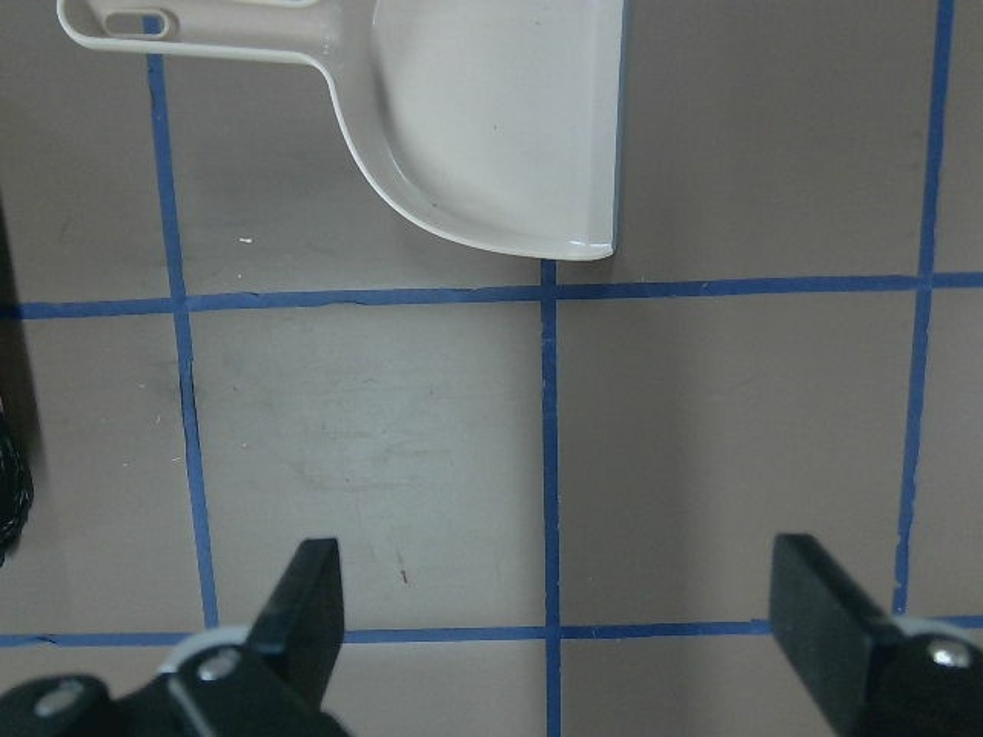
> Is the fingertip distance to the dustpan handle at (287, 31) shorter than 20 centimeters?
No
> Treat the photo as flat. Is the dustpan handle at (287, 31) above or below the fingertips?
Above
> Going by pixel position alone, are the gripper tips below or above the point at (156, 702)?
Above
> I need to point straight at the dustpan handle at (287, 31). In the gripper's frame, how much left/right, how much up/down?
Left: 12.9 centimeters and up: 16.4 centimeters
